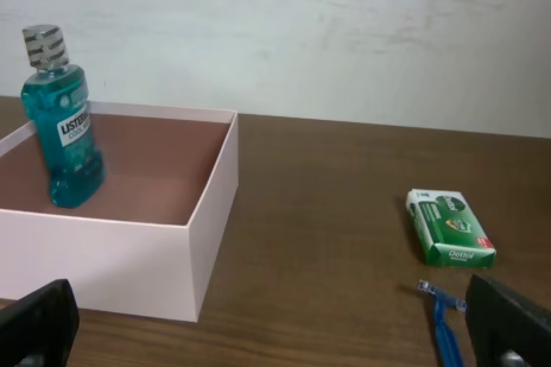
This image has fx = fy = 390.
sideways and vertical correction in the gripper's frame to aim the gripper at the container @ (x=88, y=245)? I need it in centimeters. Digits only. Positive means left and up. 11.5, -8.6
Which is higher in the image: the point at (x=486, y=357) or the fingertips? the fingertips
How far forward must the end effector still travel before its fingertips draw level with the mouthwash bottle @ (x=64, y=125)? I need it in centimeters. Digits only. 26.1
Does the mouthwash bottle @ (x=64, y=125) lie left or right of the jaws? left
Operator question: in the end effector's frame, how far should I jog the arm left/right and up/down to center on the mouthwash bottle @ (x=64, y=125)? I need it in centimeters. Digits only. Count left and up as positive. 18.3, -4.7
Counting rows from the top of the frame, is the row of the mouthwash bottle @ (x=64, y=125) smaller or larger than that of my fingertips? smaller
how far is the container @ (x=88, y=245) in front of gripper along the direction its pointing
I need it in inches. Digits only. 5.3
